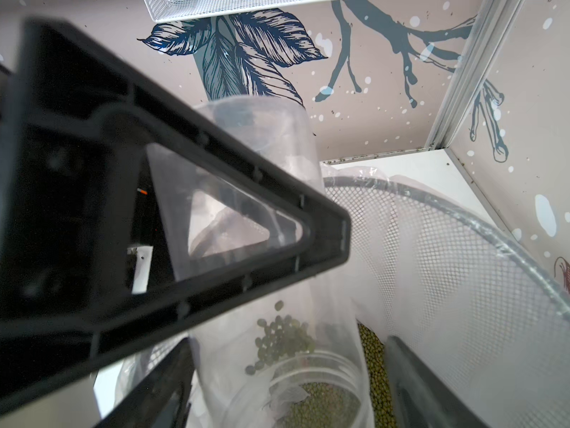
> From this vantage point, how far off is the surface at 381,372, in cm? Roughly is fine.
32 cm
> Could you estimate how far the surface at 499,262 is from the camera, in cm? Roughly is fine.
15 cm
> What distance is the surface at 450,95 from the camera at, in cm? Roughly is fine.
53 cm
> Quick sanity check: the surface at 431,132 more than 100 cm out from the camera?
No
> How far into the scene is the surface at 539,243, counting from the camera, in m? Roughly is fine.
0.41 m
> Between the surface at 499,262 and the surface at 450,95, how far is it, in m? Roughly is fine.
0.53 m
